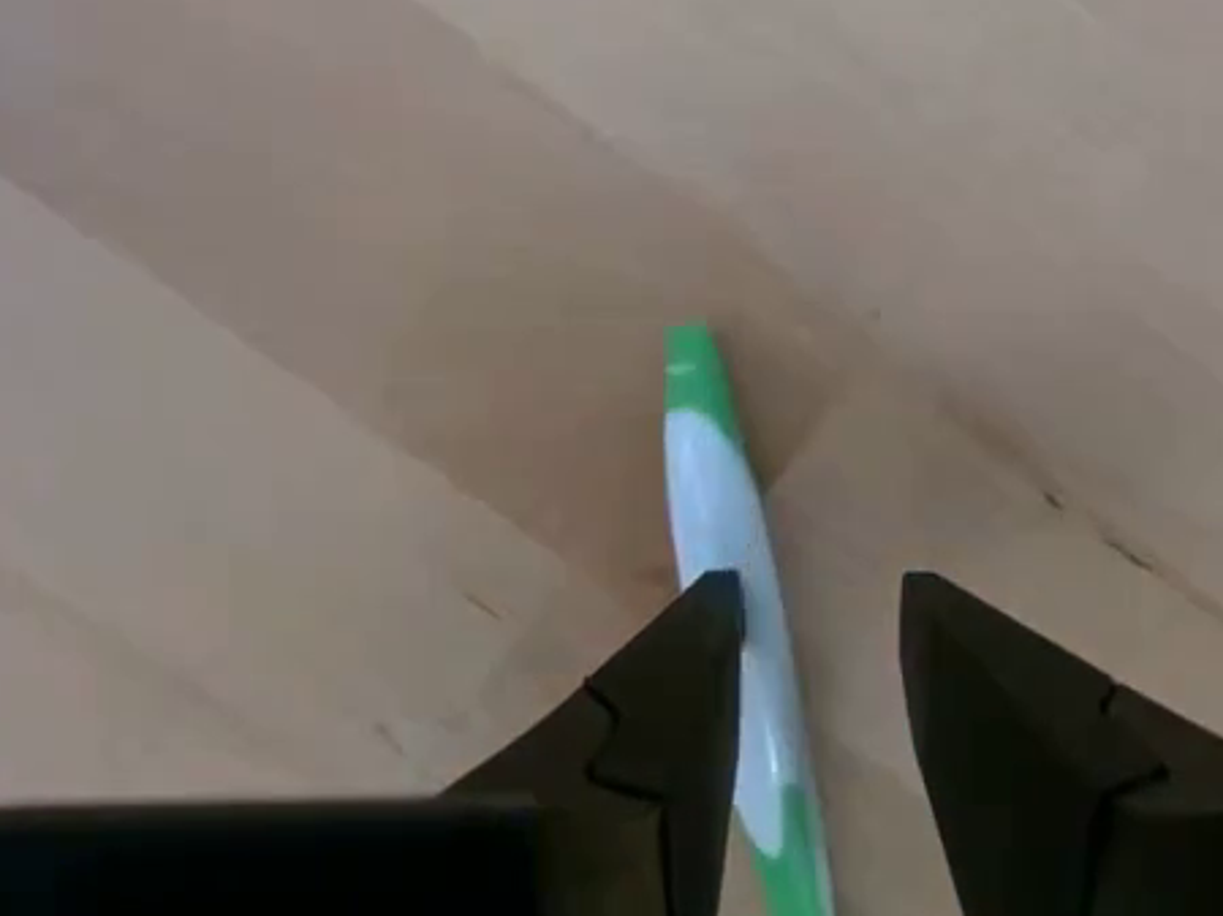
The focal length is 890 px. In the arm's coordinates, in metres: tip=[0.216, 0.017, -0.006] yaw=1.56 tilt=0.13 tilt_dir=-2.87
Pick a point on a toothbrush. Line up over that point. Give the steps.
Toothbrush: at (710, 496)
Going straight down, the gripper lands at: (826, 573)
Offset right in the picture ≈ -0.015 m
Offset up in the picture ≈ 0.013 m
Picture right, in the arm's axes = (cos(yaw), sin(yaw)) = (cos(1.56), sin(1.56)) = (0.011, 1.000)
Picture up, in the arm's axes = (-sin(yaw), cos(yaw)) = (-1.000, 0.011)
Move = offset right × picture right + offset up × picture up = -0.015 × (0.011, 1.000) + 0.013 × (-1.000, 0.011) = (-0.013, -0.015) m
Target = tip + move = (0.216, 0.017) + (-0.013, -0.015) = (0.203, 0.002) m
Distance to move = √((-0.013)² + (-0.015)²) = 0.01985 m
Lined up before the move (within 0.02 m)? 0.01985 < 0.02, so yes
